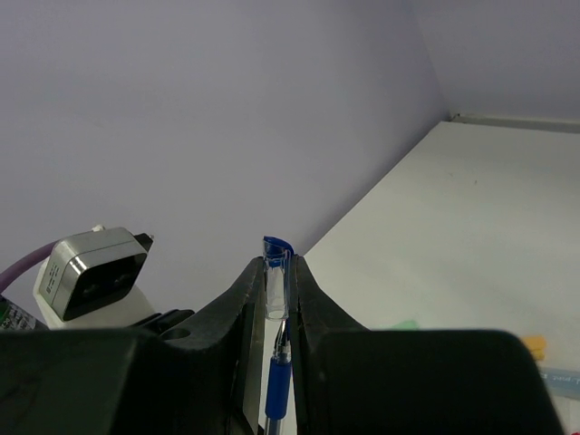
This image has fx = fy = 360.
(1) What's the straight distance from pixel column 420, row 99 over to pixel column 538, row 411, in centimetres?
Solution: 79.1
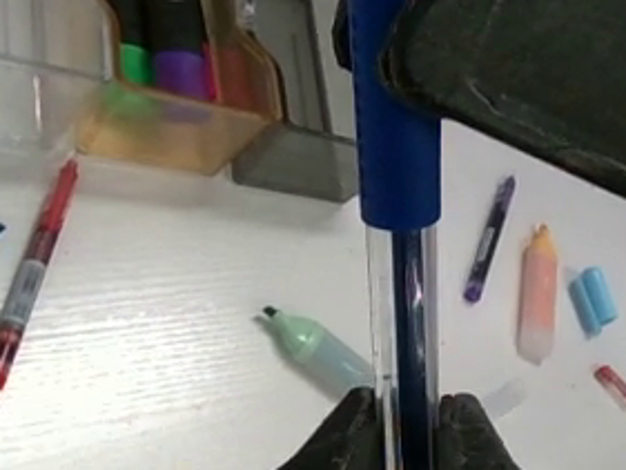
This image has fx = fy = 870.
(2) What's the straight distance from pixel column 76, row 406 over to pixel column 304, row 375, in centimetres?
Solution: 11.4
